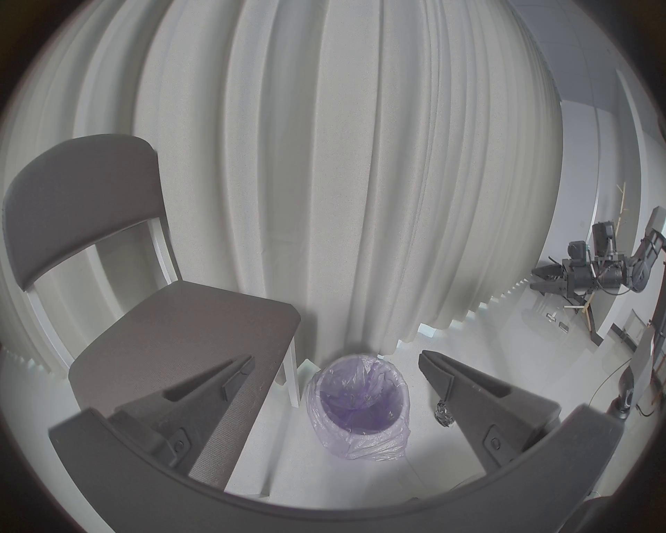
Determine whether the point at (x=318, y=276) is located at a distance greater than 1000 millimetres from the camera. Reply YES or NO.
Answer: NO.
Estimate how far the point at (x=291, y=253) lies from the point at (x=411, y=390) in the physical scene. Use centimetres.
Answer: 69.6 centimetres.
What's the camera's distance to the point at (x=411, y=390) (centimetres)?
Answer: 60.3 centimetres.
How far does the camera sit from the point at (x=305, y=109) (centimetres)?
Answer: 30.4 centimetres.
